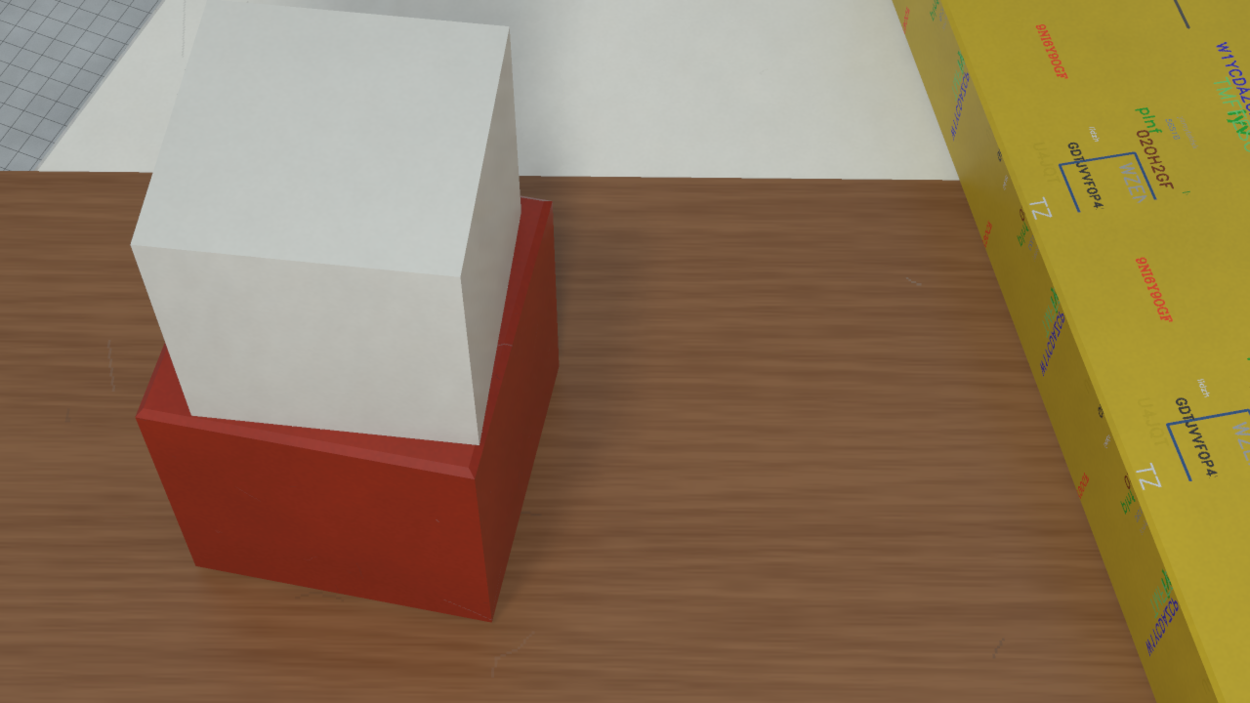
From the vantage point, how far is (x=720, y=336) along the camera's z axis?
35.5 cm

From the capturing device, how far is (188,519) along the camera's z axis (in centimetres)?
31.2

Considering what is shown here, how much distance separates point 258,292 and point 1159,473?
150mm

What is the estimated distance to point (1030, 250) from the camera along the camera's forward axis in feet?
1.116

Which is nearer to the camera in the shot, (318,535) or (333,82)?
(333,82)

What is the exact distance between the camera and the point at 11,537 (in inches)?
13.05

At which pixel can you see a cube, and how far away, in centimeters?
[336,220], 25.0 centimeters

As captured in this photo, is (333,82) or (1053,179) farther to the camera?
(1053,179)

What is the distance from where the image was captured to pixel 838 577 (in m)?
0.329

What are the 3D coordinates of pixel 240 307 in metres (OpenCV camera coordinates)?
(-0.052, -0.006, 0.257)

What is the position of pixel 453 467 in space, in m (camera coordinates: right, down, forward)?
(-0.025, 0.017, 0.280)

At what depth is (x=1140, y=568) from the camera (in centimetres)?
31.3

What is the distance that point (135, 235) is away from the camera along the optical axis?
249 millimetres

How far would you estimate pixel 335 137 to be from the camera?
10.15 inches

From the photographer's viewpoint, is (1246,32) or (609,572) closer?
(609,572)

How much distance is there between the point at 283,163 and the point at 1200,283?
0.540 feet

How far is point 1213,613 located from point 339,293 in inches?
5.72

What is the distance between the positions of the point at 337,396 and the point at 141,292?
3.93 inches
